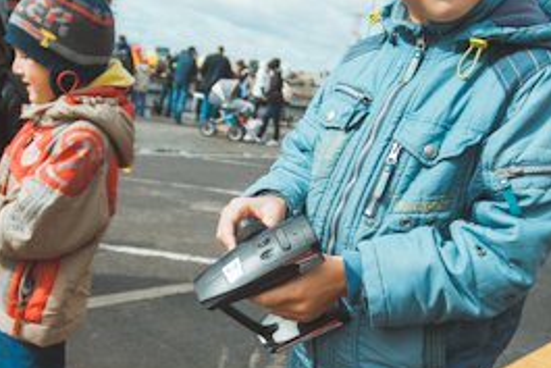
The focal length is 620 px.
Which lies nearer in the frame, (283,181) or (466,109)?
(466,109)

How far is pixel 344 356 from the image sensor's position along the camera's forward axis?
1260mm

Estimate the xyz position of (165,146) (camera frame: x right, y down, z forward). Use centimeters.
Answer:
(-222, -71, 1244)

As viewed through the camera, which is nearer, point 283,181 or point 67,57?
point 283,181

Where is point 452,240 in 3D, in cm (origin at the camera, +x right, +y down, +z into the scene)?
(32, 11, 114)

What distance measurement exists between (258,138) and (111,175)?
48.1ft

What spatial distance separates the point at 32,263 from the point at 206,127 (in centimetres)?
1505

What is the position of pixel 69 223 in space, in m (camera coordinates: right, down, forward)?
(-0.62, 0.12, 1.83)

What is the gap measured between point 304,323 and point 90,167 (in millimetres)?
945

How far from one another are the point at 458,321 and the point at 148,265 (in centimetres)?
388

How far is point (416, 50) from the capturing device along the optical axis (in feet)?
4.46

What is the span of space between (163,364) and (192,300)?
107cm

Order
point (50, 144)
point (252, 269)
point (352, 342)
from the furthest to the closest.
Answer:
1. point (50, 144)
2. point (352, 342)
3. point (252, 269)

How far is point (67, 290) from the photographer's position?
75.4 inches

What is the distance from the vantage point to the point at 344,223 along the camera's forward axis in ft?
4.25

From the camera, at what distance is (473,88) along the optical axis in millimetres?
1223

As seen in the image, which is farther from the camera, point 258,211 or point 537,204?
point 258,211

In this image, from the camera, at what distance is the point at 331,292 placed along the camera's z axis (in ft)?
3.62

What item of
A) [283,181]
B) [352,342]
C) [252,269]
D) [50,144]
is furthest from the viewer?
[50,144]

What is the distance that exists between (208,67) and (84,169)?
1552cm

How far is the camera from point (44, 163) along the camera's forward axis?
1.84 m

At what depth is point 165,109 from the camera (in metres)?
21.6

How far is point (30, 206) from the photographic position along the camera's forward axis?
1.78 metres
